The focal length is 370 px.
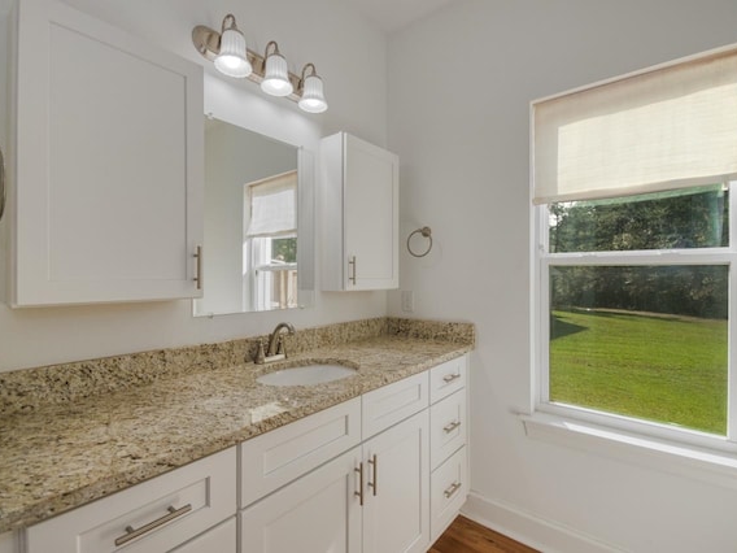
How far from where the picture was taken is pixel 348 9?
208 cm

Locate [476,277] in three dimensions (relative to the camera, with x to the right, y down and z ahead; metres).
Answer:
(0.58, 0.00, 2.02)

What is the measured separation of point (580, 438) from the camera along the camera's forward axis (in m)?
1.71

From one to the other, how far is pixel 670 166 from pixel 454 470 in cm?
165

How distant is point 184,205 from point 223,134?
0.49 metres

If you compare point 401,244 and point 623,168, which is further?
point 401,244

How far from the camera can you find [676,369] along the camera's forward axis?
1.61 m

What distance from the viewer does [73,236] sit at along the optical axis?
0.93 metres

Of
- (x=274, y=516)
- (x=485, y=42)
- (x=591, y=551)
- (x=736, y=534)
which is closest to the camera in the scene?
(x=274, y=516)

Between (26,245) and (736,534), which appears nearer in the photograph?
(26,245)

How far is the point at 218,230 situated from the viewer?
1476 mm

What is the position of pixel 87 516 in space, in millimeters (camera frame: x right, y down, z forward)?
(-509, 433, 665)

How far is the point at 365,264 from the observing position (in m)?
1.91

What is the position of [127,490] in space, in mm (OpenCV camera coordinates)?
(-465, 412, 711)

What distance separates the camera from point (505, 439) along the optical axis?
1.93 m

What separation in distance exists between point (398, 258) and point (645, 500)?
158 centimetres

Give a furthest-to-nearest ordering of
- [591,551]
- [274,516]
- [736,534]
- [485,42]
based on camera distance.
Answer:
[485,42]
[591,551]
[736,534]
[274,516]

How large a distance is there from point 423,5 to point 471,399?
220 cm

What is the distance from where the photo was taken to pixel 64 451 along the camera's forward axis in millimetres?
766

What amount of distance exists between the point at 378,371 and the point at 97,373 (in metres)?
0.92

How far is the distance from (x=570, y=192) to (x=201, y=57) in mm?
1671

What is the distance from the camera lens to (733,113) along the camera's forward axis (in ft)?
4.74
